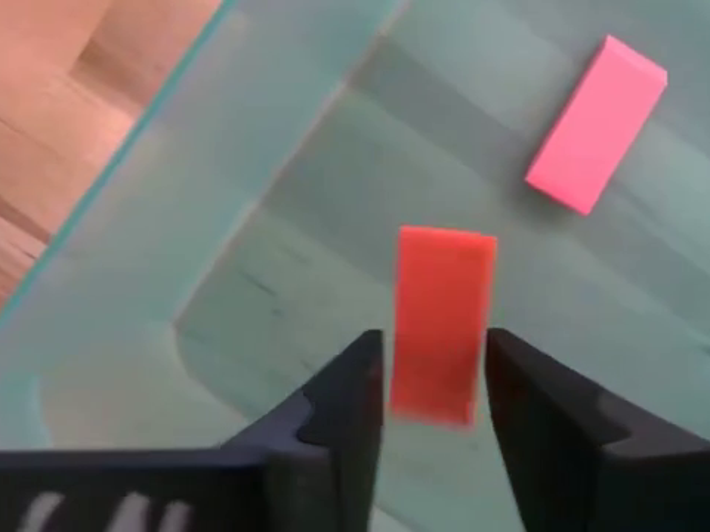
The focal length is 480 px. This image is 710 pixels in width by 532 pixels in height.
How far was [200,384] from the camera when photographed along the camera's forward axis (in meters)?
0.153

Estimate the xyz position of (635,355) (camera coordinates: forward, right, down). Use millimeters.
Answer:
(145, 89, 29)

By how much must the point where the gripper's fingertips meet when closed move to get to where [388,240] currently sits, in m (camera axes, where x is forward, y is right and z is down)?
(0.038, -0.010, -0.027)

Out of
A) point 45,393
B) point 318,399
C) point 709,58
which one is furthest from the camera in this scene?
point 45,393

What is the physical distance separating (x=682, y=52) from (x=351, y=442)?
0.150 m

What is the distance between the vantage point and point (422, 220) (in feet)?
0.475

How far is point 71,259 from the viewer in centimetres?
15.2

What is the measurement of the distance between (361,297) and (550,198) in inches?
2.57

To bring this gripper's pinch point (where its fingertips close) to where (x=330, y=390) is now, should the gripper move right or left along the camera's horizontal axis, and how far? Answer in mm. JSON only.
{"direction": "left", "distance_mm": 24}

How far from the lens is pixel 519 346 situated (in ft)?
0.303

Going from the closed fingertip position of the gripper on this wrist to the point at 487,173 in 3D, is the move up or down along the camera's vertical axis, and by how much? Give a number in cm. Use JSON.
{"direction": "up", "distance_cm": 4.7}

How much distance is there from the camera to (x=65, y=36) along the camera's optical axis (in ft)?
0.481

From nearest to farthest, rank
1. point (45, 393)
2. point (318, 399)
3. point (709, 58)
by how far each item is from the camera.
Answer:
point (318, 399), point (709, 58), point (45, 393)

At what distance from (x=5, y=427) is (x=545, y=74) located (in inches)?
7.82

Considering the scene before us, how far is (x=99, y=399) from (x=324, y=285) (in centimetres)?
7.9

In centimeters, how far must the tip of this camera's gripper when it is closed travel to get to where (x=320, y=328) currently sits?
5.2

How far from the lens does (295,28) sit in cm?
14.2

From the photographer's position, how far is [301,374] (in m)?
0.151

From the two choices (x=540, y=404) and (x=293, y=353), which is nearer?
(x=540, y=404)

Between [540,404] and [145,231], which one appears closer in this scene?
[540,404]

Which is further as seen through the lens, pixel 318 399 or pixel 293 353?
pixel 293 353

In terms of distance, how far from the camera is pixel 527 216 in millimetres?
143

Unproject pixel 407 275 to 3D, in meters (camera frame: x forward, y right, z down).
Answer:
(0.100, 0.011, 0.002)

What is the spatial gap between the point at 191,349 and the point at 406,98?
10.1 centimetres

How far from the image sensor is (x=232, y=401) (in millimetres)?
153

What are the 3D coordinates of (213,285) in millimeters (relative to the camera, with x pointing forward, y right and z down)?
(151, -43, 6)

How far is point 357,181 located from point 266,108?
34 millimetres
